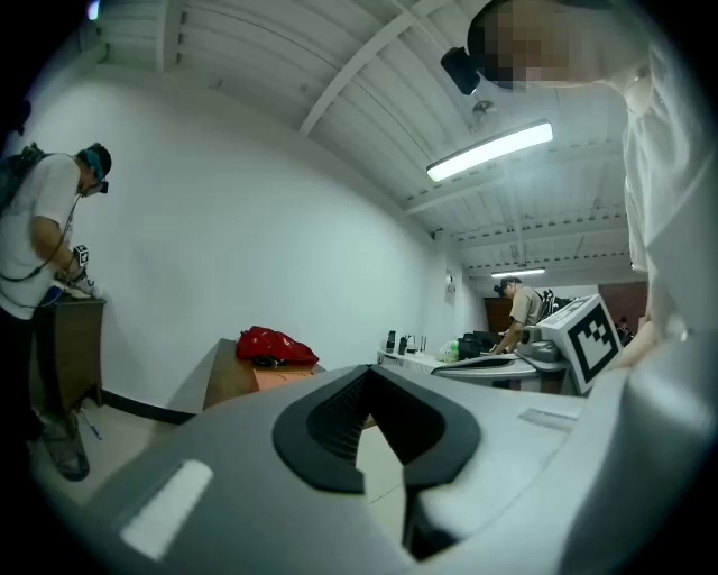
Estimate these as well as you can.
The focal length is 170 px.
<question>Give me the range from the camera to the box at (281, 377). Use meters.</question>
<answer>0.52 m</answer>
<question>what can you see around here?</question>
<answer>there's a black gripper, a red bag-like thing, a white cube with a black and white marker, some desks, ceiling lights and a few people.</answer>
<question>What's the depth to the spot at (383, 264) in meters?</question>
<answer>1.91 m</answer>
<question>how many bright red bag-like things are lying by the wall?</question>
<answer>there's just one.</answer>
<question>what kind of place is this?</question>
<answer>it looks like an indoor workspace with white walls and a white metal roof.</answer>
